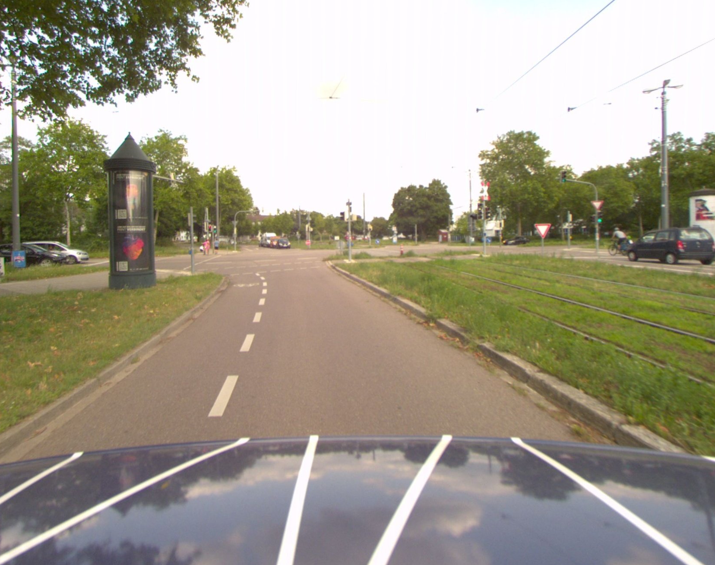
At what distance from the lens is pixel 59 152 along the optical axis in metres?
34.6

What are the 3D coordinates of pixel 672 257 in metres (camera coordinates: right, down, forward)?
(13.84, -1.23, 19.24)

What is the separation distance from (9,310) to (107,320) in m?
3.47

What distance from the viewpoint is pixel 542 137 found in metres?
63.3

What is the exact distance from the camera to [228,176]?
59176mm

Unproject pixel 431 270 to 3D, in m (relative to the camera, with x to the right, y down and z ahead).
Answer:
(3.05, -0.55, 17.36)

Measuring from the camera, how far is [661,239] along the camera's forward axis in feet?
66.8

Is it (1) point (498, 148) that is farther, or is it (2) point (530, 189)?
(1) point (498, 148)

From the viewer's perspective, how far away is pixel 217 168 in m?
57.0

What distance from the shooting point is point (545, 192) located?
208 feet

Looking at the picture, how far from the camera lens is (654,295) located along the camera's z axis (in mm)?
10655

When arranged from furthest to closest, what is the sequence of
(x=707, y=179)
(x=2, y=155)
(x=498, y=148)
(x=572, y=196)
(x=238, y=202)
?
(x=572, y=196) > (x=498, y=148) > (x=238, y=202) > (x=707, y=179) > (x=2, y=155)

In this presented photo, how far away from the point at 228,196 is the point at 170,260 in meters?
30.0

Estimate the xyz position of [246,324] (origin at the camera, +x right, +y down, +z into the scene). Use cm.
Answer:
(-229, 83, 786)

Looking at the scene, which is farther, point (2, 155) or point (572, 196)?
point (572, 196)

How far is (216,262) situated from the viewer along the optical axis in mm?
26169

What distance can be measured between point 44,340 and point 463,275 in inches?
518

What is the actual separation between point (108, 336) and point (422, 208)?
244 ft

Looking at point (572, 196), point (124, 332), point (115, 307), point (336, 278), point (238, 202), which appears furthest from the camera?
point (572, 196)

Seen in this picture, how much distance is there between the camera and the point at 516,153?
67354mm

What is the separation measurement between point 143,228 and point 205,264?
40.6 feet

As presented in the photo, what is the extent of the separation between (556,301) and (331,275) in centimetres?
832

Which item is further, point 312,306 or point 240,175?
point 240,175
